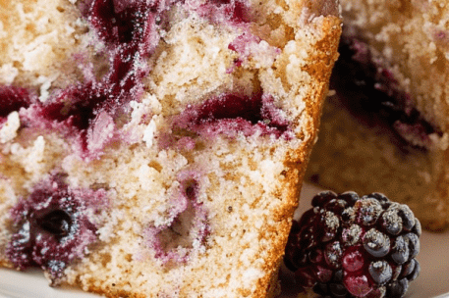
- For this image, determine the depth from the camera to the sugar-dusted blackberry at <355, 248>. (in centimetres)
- 31 cm
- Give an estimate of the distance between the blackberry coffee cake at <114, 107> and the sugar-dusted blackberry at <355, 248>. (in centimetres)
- 5 cm
